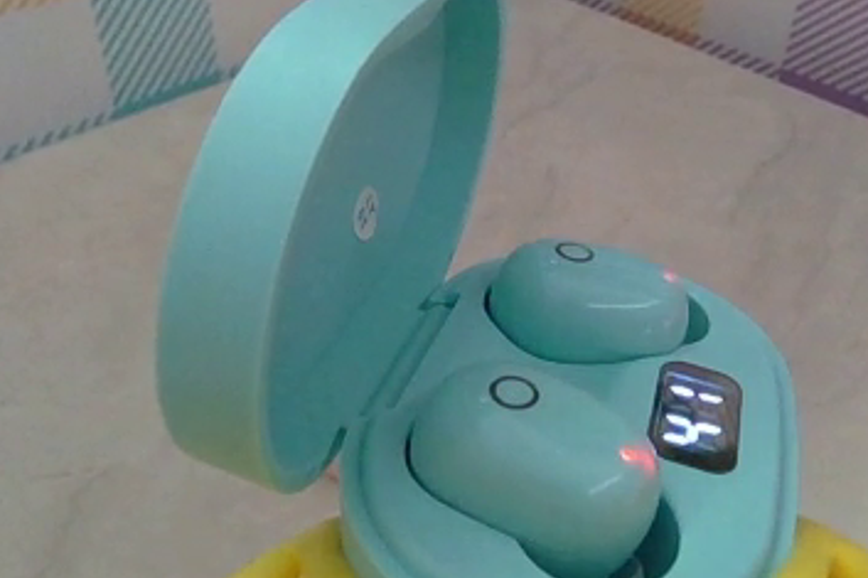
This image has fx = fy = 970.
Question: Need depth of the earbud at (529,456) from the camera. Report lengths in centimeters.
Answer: Somewhere near 7.3 centimeters.

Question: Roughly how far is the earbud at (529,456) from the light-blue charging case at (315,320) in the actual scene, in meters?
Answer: Straight line: 0.024 meters.

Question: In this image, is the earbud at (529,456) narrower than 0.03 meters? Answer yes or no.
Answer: yes

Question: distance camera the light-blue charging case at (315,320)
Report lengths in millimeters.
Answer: That's 85 millimeters.

